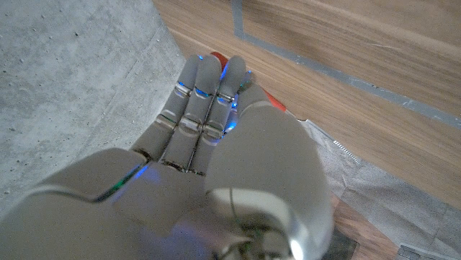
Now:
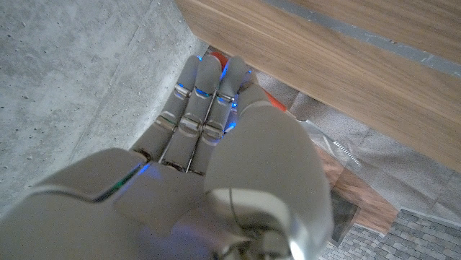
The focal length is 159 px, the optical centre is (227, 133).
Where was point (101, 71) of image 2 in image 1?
[95, 102]
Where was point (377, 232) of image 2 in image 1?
out of view
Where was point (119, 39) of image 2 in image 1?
[117, 72]
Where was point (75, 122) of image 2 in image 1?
[63, 152]
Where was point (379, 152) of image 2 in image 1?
[373, 184]
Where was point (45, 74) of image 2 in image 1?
[37, 106]
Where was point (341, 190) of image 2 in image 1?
[339, 224]
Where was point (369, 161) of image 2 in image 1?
[364, 193]
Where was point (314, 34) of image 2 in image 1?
[302, 74]
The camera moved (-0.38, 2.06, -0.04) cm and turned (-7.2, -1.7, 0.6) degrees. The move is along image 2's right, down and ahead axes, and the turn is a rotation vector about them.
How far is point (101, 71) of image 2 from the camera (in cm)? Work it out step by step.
Match in image 1: (95, 102)
Lens distortion: small, but non-square pixels can throw off triangulation
Depth: about 35.7 cm
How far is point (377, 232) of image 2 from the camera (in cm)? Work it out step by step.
Match in image 1: out of view, so can't triangulate
Depth: about 44.0 cm
